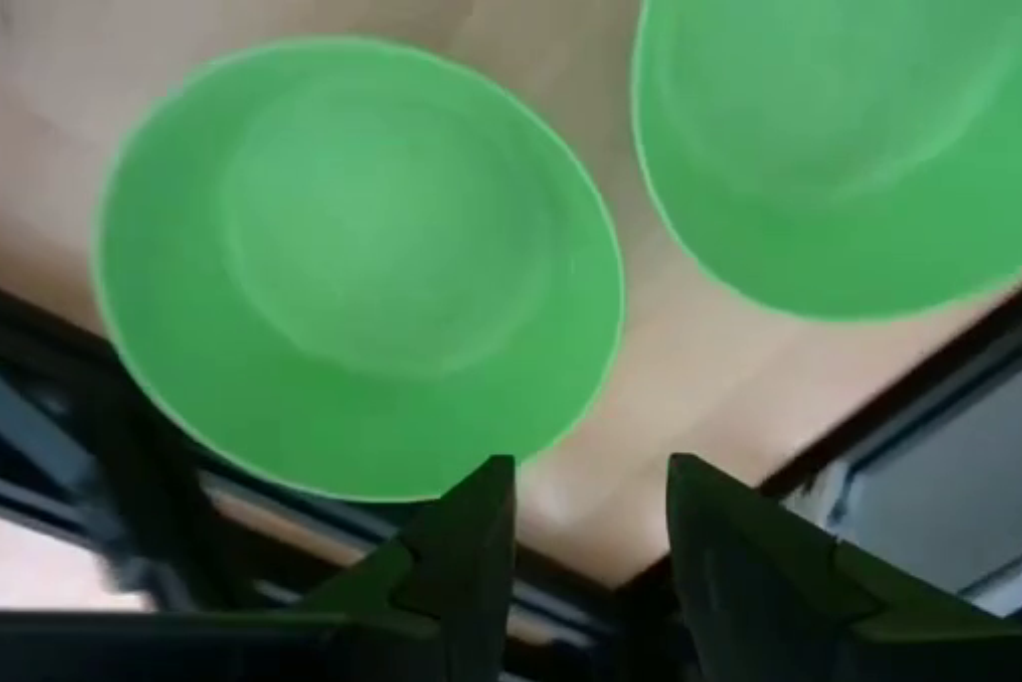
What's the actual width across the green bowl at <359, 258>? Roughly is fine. 13 centimetres
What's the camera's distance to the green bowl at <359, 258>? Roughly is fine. 20 centimetres
